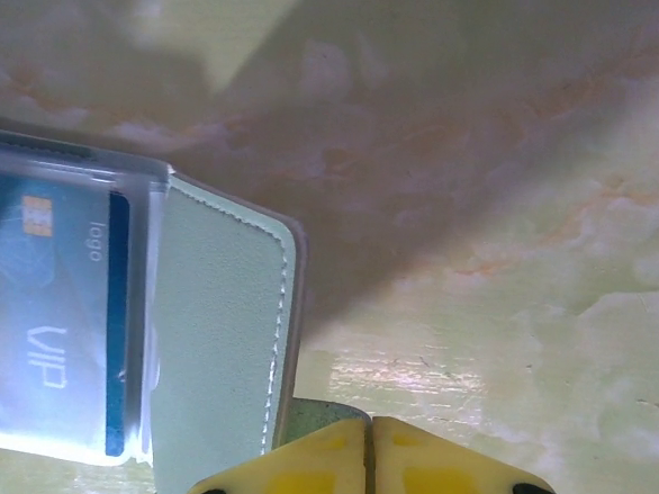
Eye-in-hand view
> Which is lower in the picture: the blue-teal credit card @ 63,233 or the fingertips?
The fingertips are lower in the picture.
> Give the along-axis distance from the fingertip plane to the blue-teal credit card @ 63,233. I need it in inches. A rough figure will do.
Looks like 2 in.
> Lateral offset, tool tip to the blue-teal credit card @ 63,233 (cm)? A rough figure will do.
Something like 9 cm left.
